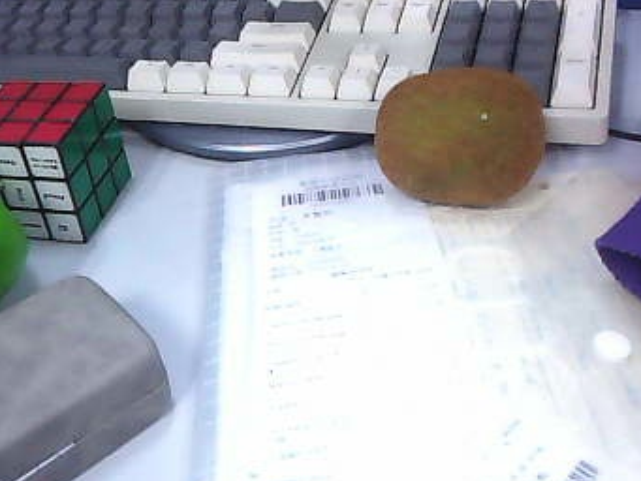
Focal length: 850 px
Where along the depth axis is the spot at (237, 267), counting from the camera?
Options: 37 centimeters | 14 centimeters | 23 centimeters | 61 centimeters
37 centimeters
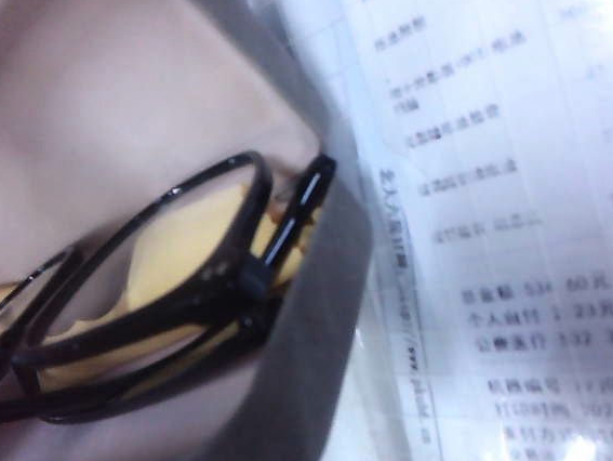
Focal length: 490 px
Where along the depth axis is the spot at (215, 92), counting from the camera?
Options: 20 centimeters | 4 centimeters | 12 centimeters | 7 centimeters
12 centimeters
